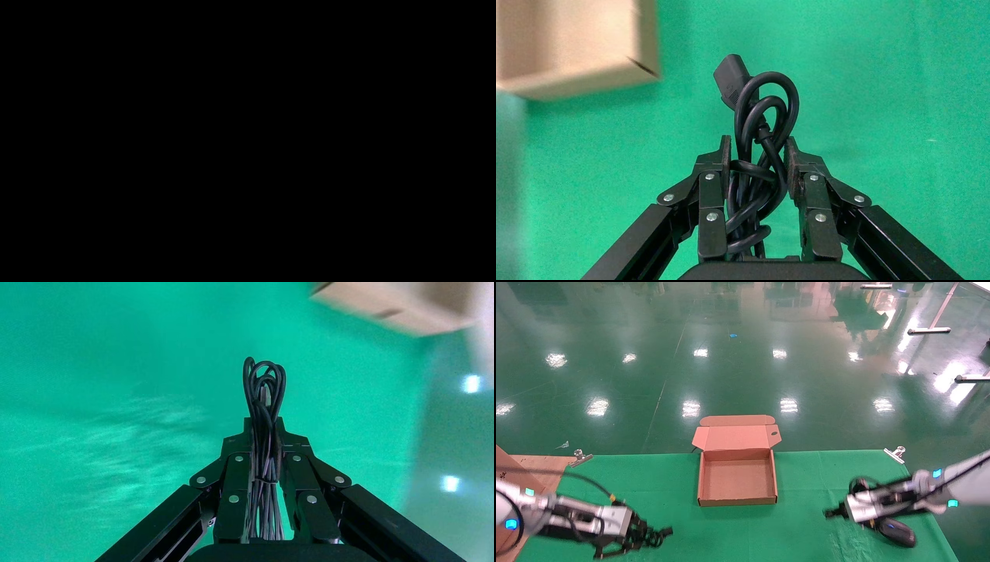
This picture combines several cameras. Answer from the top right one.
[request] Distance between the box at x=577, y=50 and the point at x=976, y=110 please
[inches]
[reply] Approx. 18.4 in.
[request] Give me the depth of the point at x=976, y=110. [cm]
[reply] Approx. 25.9 cm.
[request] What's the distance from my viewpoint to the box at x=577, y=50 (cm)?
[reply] Approx. 32.3 cm.
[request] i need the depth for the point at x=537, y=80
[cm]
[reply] Approx. 28.5 cm.
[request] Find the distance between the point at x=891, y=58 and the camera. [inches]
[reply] Approx. 10.8 in.
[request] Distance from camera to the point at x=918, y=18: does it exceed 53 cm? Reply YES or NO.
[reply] NO.
